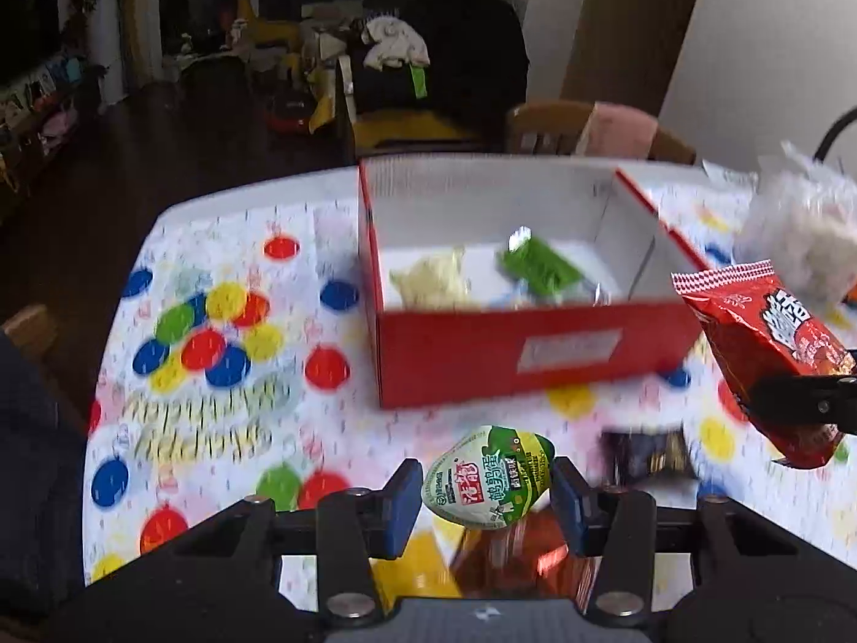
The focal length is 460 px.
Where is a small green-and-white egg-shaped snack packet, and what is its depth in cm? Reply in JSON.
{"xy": [491, 482], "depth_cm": 14.6}
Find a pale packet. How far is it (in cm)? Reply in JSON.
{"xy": [433, 280], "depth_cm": 36.1}
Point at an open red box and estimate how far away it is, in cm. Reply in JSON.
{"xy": [528, 344], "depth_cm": 31.9}
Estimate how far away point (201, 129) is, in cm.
224.1
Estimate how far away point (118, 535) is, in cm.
23.5
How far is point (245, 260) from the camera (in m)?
0.437
